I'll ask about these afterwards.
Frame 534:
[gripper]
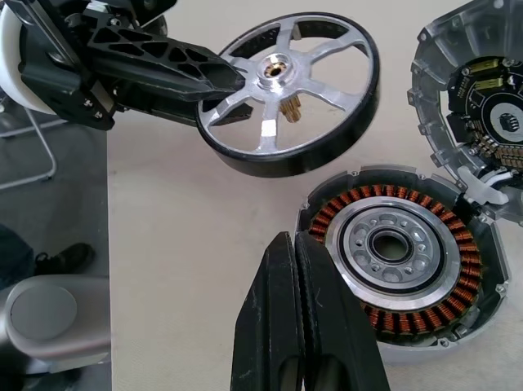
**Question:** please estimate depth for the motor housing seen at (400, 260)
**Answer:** 5.5 inches.

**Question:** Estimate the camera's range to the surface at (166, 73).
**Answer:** I'd say 5.1 inches.

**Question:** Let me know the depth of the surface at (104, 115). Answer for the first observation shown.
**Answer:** Somewhere near 6.0 inches.

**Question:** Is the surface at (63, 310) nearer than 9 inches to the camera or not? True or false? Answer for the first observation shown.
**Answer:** False

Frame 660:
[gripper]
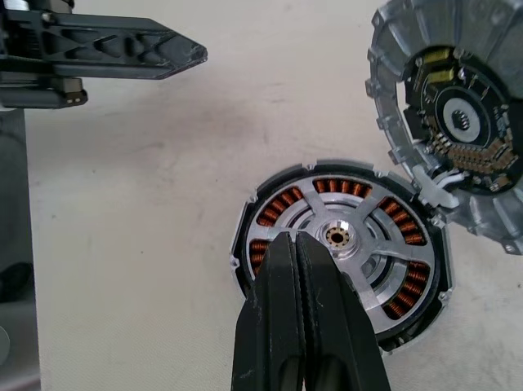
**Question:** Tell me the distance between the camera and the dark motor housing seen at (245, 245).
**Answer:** The camera is 5.5 inches from the dark motor housing seen at (245, 245).

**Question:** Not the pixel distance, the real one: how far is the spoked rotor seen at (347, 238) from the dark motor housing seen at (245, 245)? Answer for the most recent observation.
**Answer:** Looks like 1.7 inches.

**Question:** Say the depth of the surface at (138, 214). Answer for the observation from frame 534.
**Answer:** Roughly 8.0 inches from the viewpoint.

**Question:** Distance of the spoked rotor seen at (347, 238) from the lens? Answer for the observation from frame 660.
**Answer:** It's 5.4 inches away.

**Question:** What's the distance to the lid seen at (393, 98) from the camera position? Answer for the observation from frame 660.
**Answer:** Estimated at 5.0 inches.

